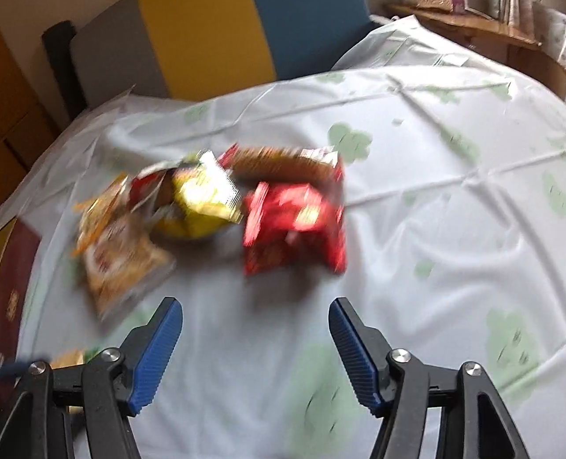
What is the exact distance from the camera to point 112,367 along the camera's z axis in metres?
0.061

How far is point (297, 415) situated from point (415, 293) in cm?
9.9

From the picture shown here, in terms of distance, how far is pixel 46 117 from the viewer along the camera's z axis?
970 millimetres

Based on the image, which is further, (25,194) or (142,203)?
(25,194)

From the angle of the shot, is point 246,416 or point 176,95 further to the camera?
point 176,95

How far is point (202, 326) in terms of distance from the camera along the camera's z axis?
16.4 centimetres

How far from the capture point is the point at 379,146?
0.244 m

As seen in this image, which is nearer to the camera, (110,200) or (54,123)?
(110,200)

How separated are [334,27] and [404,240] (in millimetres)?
842

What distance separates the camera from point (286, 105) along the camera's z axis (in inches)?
12.85

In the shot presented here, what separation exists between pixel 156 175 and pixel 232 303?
0.125 metres

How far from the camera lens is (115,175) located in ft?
1.007

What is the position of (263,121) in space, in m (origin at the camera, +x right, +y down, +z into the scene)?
(-0.022, -0.133, 0.311)

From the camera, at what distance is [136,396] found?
0.057m

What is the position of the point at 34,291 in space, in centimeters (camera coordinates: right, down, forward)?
(-29.3, 7.6, 21.3)

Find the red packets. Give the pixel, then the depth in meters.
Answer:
(291, 224), 0.161 meters

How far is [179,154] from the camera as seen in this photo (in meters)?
0.293
